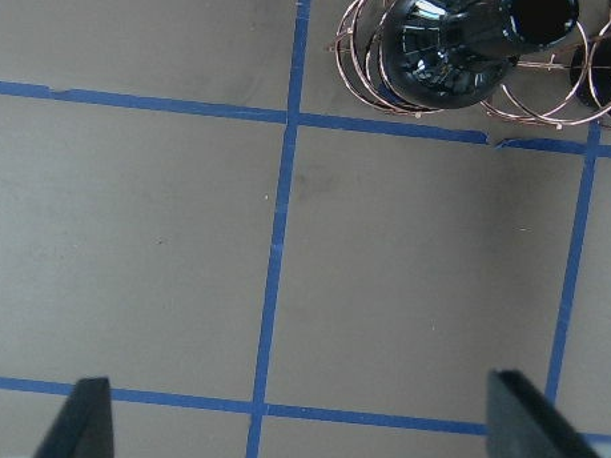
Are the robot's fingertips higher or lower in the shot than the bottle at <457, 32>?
lower
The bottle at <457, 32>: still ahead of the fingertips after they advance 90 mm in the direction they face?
yes
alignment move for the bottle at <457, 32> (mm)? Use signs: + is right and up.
(+82, +105)
